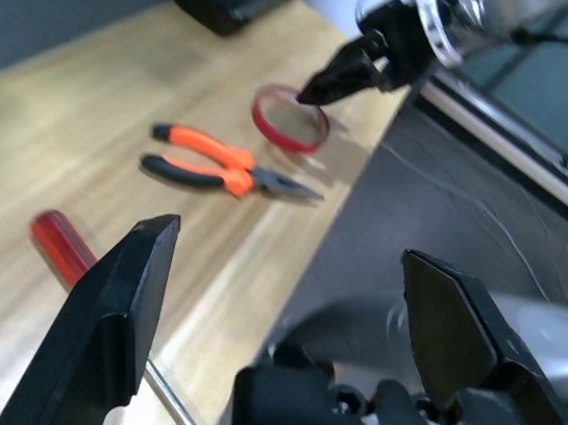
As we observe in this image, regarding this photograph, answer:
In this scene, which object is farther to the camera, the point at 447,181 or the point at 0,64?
the point at 447,181

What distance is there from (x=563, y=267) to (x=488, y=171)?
46.3cm

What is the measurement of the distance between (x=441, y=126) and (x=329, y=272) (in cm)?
104.9

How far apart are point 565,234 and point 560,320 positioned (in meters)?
1.641

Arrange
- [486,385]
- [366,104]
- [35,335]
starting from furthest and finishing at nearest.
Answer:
[366,104] > [35,335] > [486,385]

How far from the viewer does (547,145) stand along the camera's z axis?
1920 millimetres

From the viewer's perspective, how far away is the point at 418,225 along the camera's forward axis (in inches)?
54.55

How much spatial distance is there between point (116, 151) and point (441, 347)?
31.1cm

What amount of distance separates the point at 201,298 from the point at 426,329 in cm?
20.2

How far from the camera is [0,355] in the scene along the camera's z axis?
8.77 inches

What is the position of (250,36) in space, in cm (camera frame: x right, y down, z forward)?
(-4.4, -22.3, 52.7)

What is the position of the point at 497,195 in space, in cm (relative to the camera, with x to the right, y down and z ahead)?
(85.1, -6.9, 167.6)

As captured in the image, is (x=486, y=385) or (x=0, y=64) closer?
(x=486, y=385)

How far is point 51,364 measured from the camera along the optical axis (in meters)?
0.067

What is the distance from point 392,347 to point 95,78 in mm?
416

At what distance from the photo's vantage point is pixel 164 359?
0.251 meters

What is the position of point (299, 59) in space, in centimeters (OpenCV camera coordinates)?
(1.9, -19.8, 53.9)

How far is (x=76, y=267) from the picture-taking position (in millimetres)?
260

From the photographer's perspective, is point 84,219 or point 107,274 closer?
point 107,274

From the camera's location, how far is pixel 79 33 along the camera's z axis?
14.79 inches

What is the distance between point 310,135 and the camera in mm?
446

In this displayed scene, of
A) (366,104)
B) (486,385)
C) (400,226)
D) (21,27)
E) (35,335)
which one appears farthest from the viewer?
(400,226)

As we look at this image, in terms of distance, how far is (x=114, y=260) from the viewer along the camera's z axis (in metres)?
0.093
